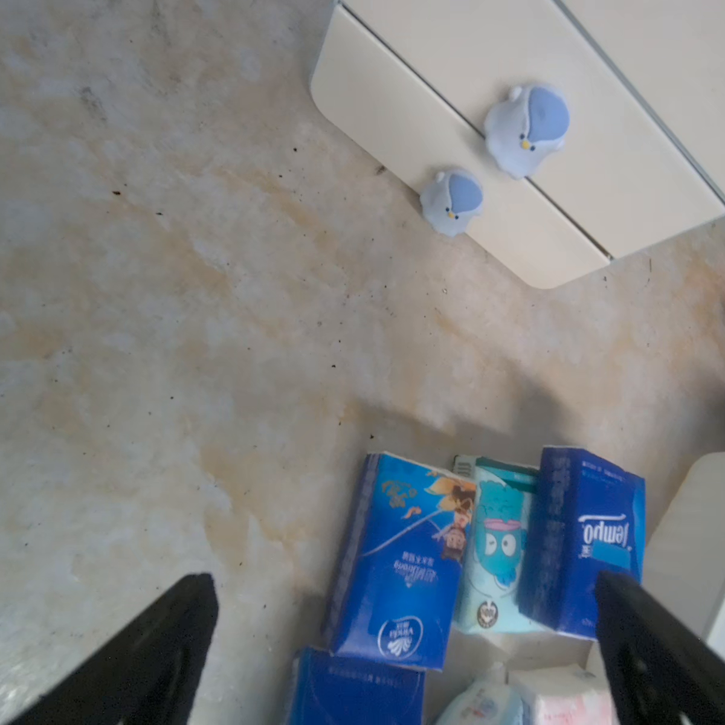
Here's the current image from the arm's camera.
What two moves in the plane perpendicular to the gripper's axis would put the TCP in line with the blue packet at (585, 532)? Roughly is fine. Shift 0.08 m right and 0.05 m down.
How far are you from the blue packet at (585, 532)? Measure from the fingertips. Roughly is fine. I'd put it at 0.11 m.
